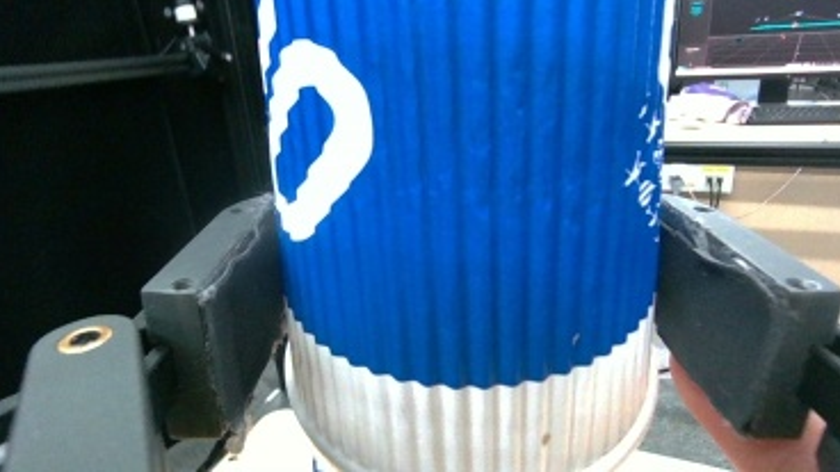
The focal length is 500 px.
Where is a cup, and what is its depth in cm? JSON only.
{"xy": [466, 64], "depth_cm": 5.6}
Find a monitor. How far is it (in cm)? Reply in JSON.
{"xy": [793, 10], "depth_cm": 136.9}
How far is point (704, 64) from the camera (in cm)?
149.1
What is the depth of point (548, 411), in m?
0.070
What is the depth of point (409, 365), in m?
0.068
